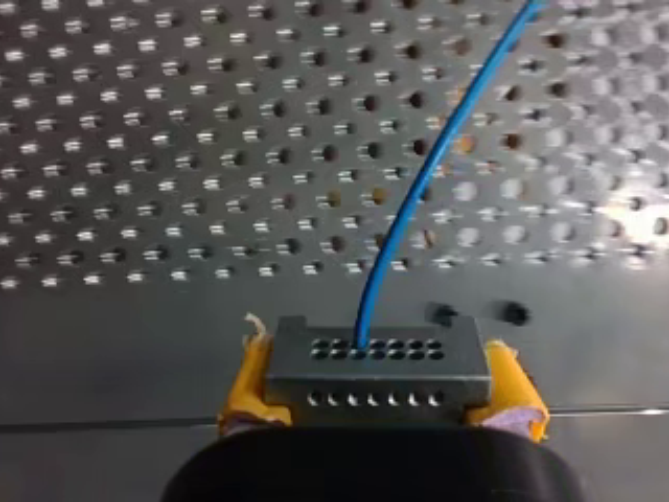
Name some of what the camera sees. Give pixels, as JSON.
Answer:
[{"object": "connector", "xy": [379, 369]}]

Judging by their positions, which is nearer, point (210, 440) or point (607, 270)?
point (607, 270)

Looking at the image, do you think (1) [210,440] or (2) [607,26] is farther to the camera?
(1) [210,440]

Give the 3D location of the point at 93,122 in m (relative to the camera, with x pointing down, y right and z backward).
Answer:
(-0.056, -0.106, -0.285)

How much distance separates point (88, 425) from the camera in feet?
0.99

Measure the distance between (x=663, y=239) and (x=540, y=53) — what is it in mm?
95

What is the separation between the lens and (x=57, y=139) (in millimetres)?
288

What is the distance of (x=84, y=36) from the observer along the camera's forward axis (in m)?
0.28

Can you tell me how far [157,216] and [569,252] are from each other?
0.18 meters

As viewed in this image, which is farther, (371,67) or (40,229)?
(40,229)

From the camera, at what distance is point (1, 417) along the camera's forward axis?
12.04 inches

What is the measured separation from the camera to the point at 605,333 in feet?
0.89

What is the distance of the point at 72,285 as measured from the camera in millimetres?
294

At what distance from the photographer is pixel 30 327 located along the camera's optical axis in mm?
299

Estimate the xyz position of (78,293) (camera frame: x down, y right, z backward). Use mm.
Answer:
(20, -117, -295)

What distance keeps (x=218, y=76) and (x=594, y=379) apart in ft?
0.69

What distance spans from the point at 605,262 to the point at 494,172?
2.43 inches

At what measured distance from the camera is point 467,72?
0.871 feet
